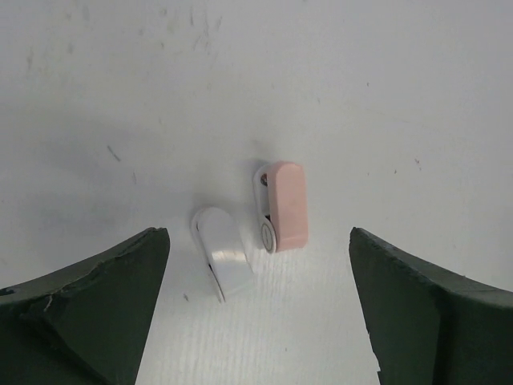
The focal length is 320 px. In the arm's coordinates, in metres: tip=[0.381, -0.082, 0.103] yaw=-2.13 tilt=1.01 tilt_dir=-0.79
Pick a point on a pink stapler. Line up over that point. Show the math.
Pink stapler: pixel (278, 182)
Where the gripper would land: (218, 229)
Error right in the picture ~ 0.032 m
Error up in the picture ~ 0.032 m
Picture right, in the arm's axes = (cos(yaw), sin(yaw)) = (cos(-2.13), sin(-2.13)) = (-0.531, -0.848)
Picture up, in the arm's axes = (-sin(yaw), cos(yaw)) = (0.848, -0.531)
Move = error right * picture right + error up * picture up = 0.032 * (-0.531, -0.848) + 0.032 * (0.848, -0.531) = (0.010, -0.044) m
Goal = tip + move = (0.381, -0.082) + (0.010, -0.044) = (0.391, -0.126) m
Distance to move = sqrt(0.010**2 + (-0.044)**2) = 0.045 m
Lined up before moving (within 0.02 m)? 0.045 >= 0.02, so no
